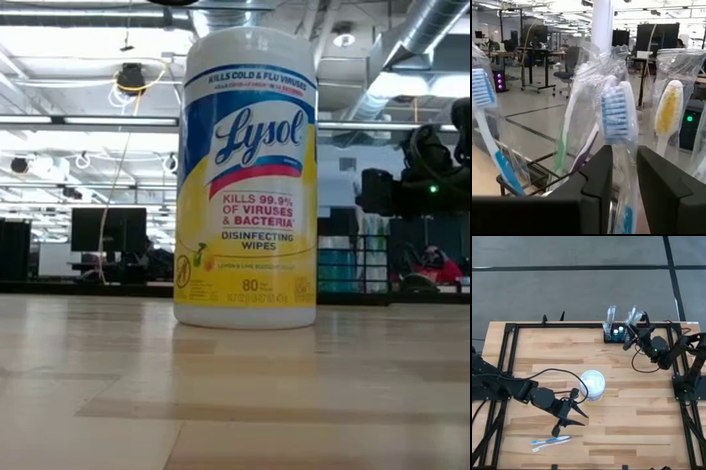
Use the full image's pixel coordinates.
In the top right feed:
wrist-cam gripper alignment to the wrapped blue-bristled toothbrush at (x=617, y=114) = 0.00m left / 0.02m up
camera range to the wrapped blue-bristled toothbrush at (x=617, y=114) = 0.11m
